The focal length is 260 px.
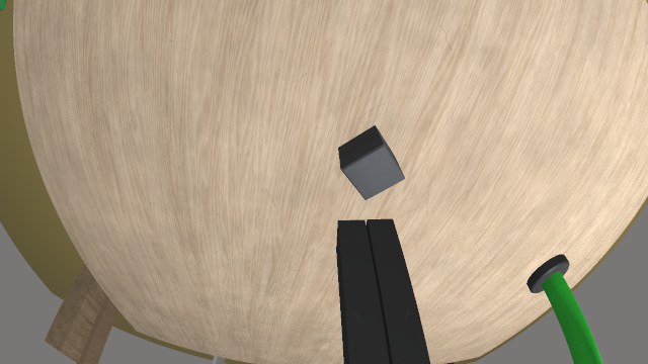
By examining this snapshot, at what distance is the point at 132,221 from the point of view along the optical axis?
239 mm

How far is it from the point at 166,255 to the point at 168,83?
0.21 metres

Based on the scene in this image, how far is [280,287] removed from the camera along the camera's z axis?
0.985ft

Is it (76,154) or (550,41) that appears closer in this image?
(550,41)

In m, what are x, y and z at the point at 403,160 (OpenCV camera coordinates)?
(0.063, -0.017, 0.197)

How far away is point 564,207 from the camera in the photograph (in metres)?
0.23

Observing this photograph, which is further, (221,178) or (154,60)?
(221,178)

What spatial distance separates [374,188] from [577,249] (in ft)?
1.52

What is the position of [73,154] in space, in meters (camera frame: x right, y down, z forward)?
(-0.270, -0.030, 0.185)

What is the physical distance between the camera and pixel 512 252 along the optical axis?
0.912ft

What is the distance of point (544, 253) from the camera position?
0.951 feet

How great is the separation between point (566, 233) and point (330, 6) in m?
0.43

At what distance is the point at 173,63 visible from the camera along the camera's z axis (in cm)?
14.8

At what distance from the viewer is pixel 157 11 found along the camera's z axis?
125mm

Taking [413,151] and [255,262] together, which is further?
[255,262]

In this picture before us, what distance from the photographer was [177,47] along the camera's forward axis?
0.14 m

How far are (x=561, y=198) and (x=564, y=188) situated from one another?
17 mm

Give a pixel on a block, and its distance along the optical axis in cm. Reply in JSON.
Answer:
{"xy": [370, 163], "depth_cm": 16.1}
